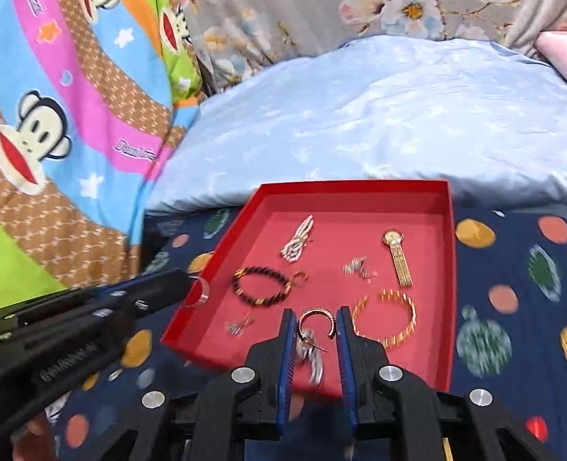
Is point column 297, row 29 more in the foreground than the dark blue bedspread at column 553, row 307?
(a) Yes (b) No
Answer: (b) No
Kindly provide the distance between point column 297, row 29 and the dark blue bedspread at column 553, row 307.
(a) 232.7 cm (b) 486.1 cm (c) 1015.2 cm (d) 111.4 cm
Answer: (d) 111.4 cm
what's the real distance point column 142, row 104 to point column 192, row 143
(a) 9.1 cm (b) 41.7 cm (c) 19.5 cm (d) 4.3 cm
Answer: (c) 19.5 cm
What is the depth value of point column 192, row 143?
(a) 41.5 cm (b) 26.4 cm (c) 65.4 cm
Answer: (c) 65.4 cm
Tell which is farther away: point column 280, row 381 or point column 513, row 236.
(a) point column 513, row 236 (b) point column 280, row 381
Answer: (a) point column 513, row 236
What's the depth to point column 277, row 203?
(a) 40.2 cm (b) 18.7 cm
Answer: (a) 40.2 cm
